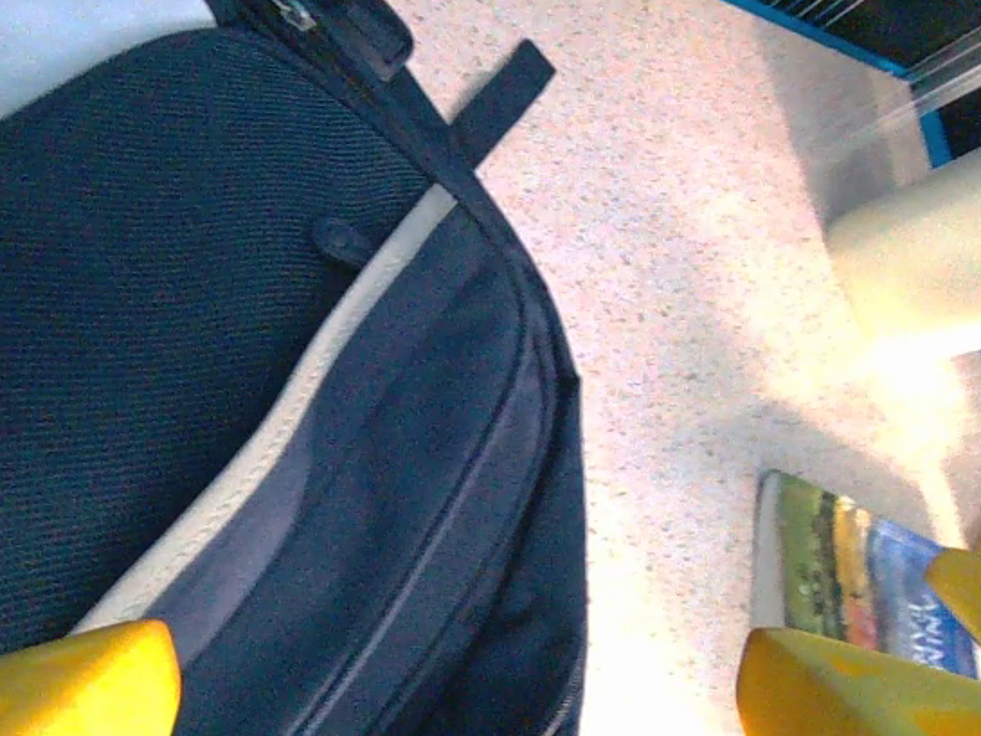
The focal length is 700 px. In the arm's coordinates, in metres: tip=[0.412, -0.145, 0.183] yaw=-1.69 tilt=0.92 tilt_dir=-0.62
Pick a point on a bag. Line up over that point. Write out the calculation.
Bag: pixel (224, 371)
Where the gripper would land: (228, 641)
Gap right in the image ≈ -0.010 m
Gap up in the image ≈ 0.071 m
Image right, in the arm's axes = (cos(yaw), sin(yaw)) = (cos(-1.69), sin(-1.69)) = (-0.119, -0.993)
Image up, in the arm's axes = (-sin(yaw), cos(yaw)) = (0.993, -0.119)
Move = gap right × image right + gap up × image up = -0.010 × (-0.119, -0.993) + 0.071 × (0.993, -0.119) = (0.072, 0.001) m
New position = tip + move = (0.412, -0.145) + (0.072, 0.001) = (0.484, -0.144) m
Distance to move = √(0.072² + 0.001²) = 0.072 m
Already lined up (within 0.02 m)? 0.072 ≥ 0.02, so no
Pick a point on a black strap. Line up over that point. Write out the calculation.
Black strap: pixel (515, 85)
Where the gripper would land: (228, 641)
Gap right in the image ≈ 0.134 m
Gap up in the image ≈ 0.276 m
Image right, in the arm's axes = (cos(yaw), sin(yaw)) = (cos(-1.69), sin(-1.69)) = (-0.119, -0.993)
Image up, in the arm's axes = (-sin(yaw), cos(yaw)) = (0.993, -0.119)
Move = gap right × image right + gap up × image up = 0.134 × (-0.119, -0.993) + 0.276 × (0.993, -0.119) = (0.258, -0.166) m
New position = tip + move = (0.412, -0.145) + (0.258, -0.166) = (0.670, -0.311) m
Distance to move = √(0.258² + (-0.166)²) = 0.307 m
Already lined up (within 0.02 m)? 0.307 ≥ 0.02, so no
